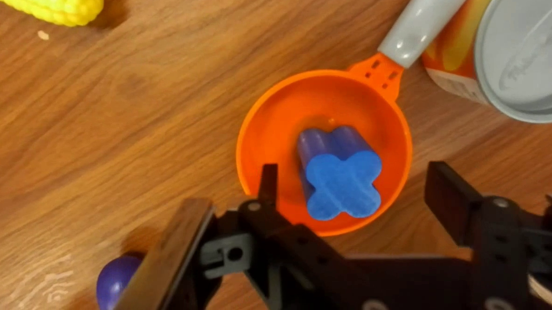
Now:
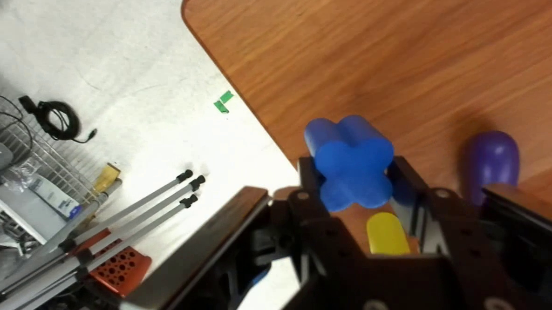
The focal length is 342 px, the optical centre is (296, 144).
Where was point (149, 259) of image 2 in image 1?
out of view
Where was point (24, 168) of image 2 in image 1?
out of view
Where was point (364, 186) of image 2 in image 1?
moved
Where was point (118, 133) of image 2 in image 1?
out of view
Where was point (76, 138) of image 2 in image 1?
out of view
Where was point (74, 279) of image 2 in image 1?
out of view
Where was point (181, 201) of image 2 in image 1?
hidden
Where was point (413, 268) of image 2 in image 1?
on the gripper
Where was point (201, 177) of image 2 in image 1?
hidden
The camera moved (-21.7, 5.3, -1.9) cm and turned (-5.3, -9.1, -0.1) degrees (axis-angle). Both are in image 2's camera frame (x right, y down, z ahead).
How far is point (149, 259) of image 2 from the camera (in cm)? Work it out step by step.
Same point in image 1: out of view, so can't triangulate
Estimated depth ≈ 145.8 cm
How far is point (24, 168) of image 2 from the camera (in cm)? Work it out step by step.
Same point in image 1: out of view, so can't triangulate
Estimated depth ≈ 119.1 cm
